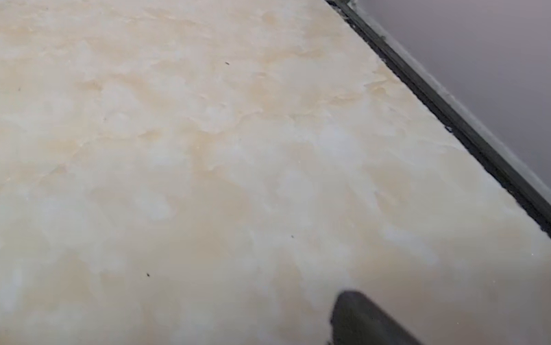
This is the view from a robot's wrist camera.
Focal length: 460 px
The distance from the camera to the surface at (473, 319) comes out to 27 centimetres.
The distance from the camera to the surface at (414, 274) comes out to 28 centimetres.
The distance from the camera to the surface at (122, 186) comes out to 25 centimetres.
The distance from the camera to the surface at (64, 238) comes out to 22 centimetres.
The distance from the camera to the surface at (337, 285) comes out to 26 centimetres.
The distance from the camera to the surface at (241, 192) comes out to 28 centimetres.
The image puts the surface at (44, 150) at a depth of 25 centimetres.
